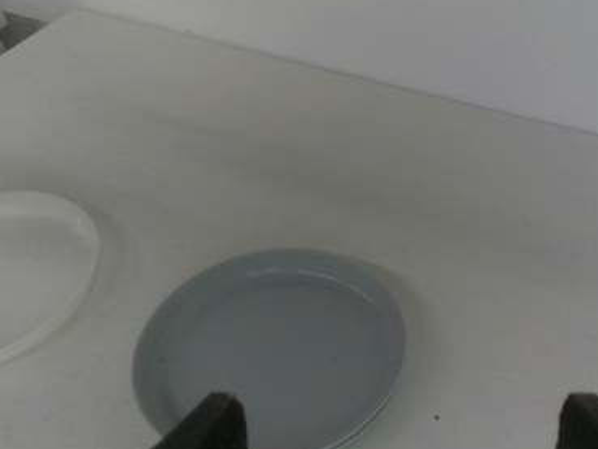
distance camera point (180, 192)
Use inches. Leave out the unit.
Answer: 25.6
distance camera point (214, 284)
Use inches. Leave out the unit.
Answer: 21.7
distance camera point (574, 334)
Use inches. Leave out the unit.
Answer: 19.6
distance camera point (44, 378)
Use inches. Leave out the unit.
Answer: 20.5
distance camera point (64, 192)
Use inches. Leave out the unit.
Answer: 26.4
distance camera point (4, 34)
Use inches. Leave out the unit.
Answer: 41.6
